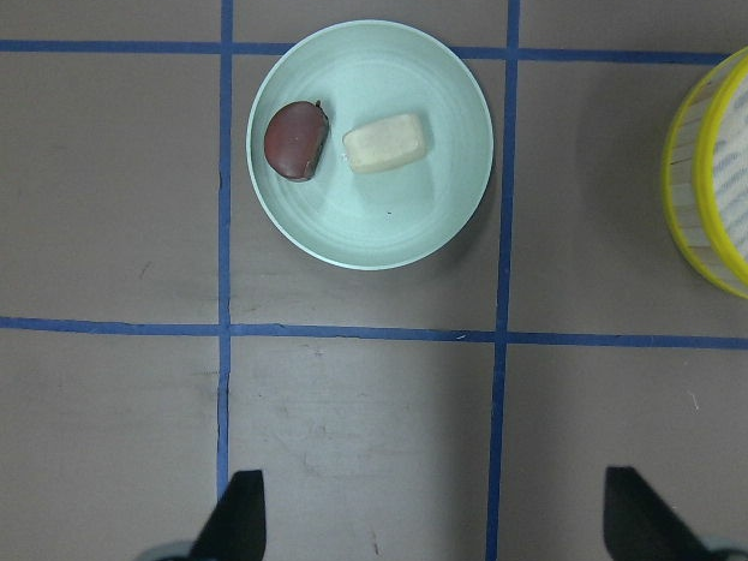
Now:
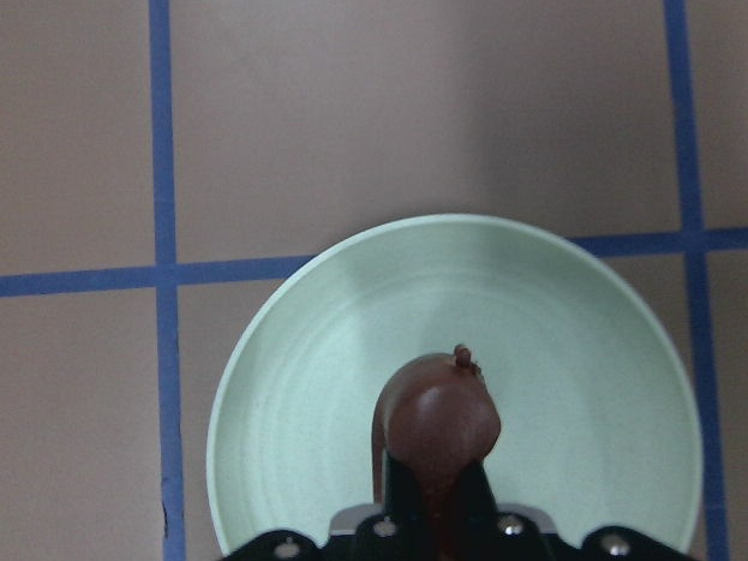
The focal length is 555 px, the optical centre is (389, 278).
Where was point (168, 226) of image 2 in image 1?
[229, 20]
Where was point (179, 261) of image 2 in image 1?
[234, 41]
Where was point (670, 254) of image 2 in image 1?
[498, 59]
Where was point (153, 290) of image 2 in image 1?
[218, 55]
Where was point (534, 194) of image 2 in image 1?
[429, 19]
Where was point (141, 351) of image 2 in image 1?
[211, 88]
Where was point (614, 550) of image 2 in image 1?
on the gripper
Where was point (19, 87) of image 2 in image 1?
out of view
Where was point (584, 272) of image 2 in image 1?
[445, 58]
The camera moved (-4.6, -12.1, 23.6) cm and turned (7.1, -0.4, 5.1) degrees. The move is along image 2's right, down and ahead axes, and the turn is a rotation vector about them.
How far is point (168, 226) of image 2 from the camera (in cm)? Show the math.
Same point in image 1: (229, 20)
Lens distortion: small
Without the rotation = (229, 20) rotated by (-7.1, 0.4, -5.1) degrees = (222, 114)
Parallax in y = 114 - 226 = -112 px
Pixels from centre = 114 - 278 = -164 px
Depth = (focal length * move down - pixels from centre * move ahead) / parallax = (555 * (-12.1) - (-164) * 23.6) / (-112) = (-6715.5 - (-3870.4)) / (-112) = -2845.1 / (-112) = 25.4 cm
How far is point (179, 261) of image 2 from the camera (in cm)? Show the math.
Same point in image 1: (234, 41)
Lens distortion: small
Without the rotation = (234, 41) rotated by (-7.1, 0.4, -5.1) degrees = (228, 133)
Parallax in y = 133 - 261 = -128 px
Pixels from centre = 133 - 278 = -145 px
Depth = (focal length * move down - pixels from centre * move ahead) / parallax = (555 * (-12.1) - (-145) * 23.6) / (-128) = (-6715.5 - (-3422)) / (-128) = -3293.5 / (-128) = 25.7 cm
